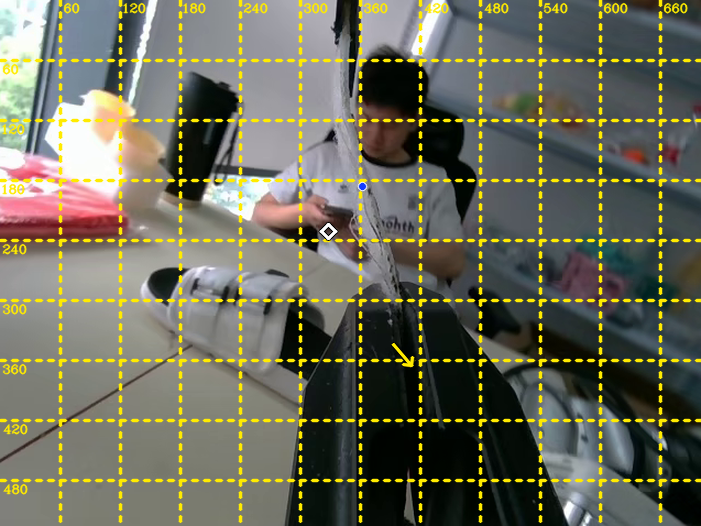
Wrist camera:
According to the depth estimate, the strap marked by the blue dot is eight centimetres from the camera.
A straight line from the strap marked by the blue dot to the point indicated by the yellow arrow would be three centimetres long.
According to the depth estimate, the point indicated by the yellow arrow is seven centimetres from the camera.
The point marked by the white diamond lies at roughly ninety-two centimetres from the camera.
